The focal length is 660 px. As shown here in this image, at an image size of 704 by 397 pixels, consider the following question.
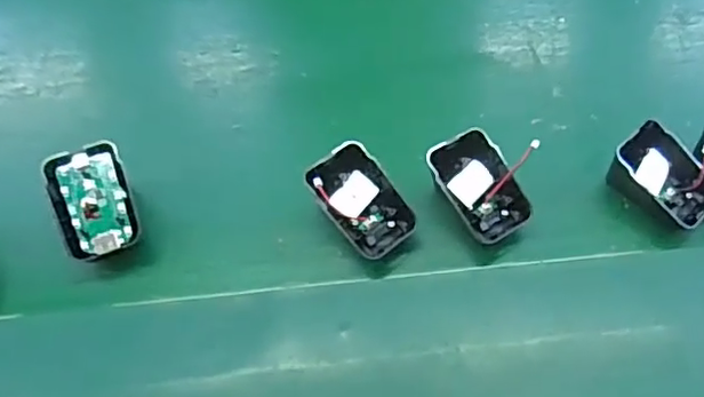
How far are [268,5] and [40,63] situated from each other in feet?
0.852

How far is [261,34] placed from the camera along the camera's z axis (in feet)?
2.464

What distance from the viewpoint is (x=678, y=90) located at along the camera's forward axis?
18.26 inches

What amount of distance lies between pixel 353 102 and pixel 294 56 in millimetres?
83

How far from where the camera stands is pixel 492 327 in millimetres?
371

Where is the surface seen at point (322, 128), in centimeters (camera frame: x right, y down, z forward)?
(-2.9, -8.1, 78.5)

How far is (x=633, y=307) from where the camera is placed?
0.371 m

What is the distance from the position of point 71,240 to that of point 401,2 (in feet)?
1.417

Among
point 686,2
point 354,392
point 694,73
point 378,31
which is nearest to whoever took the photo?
point 354,392

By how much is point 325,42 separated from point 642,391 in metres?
0.529

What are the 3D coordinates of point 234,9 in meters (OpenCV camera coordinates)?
(-0.121, -0.203, 0.740)

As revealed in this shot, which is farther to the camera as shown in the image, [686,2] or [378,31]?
[378,31]

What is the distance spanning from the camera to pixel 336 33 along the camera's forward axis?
74.4cm

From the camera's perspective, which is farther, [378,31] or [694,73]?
[378,31]

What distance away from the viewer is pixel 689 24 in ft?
1.665

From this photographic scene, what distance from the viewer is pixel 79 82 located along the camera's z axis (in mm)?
539

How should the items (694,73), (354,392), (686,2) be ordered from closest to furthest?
(354,392) → (694,73) → (686,2)

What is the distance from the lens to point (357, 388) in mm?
365

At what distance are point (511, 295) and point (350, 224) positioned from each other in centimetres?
11.0

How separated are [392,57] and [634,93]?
329 mm

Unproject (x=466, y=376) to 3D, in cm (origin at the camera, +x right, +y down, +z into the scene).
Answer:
(6.5, 10.0, 36.1)

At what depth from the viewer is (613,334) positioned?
363mm
